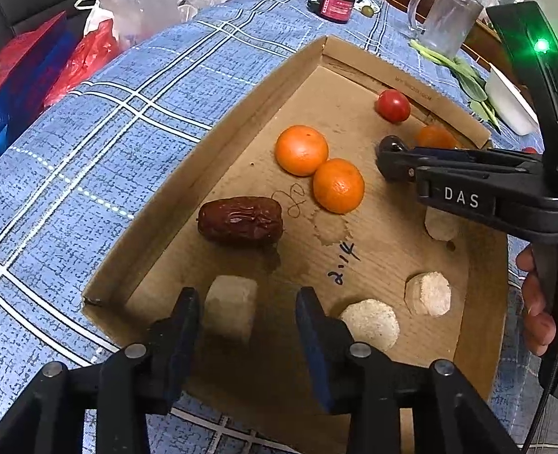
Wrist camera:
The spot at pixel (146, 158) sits 17.1cm from the camera.
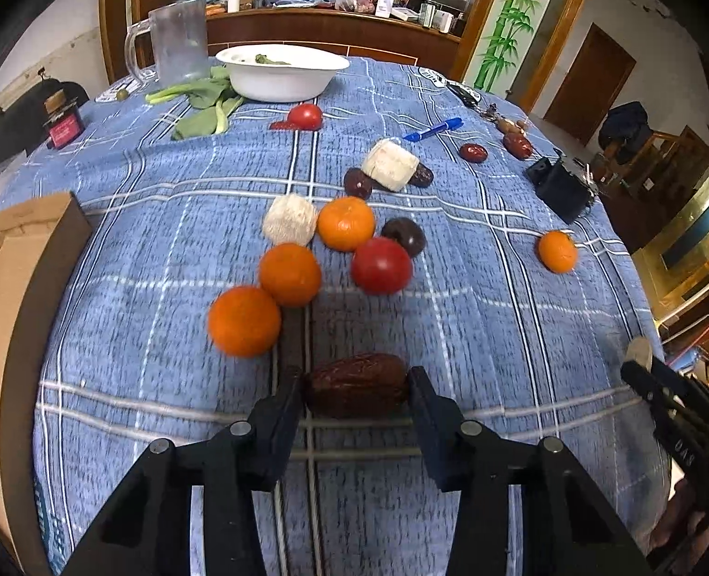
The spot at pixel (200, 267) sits 14.6cm from the camera.
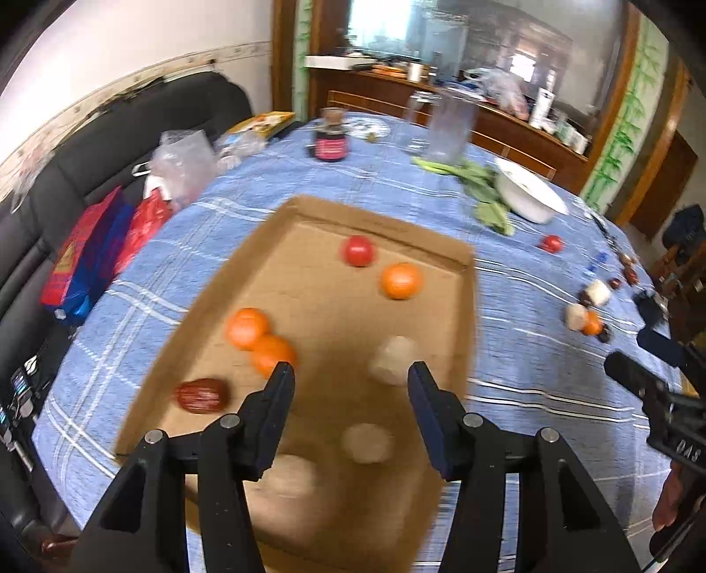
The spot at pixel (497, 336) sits 23.5cm from the camera.
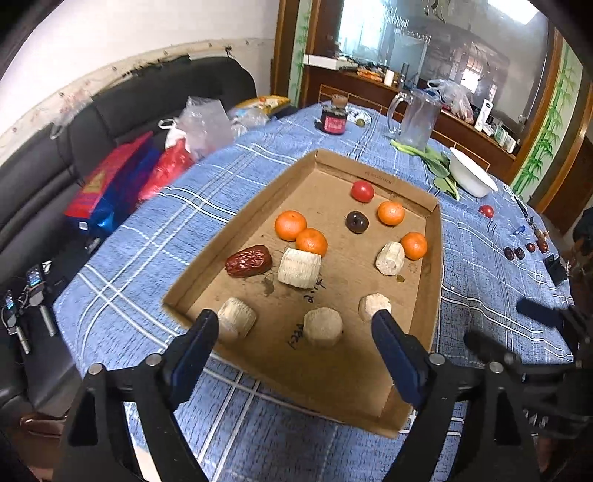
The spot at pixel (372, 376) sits 16.6cm from the camera.
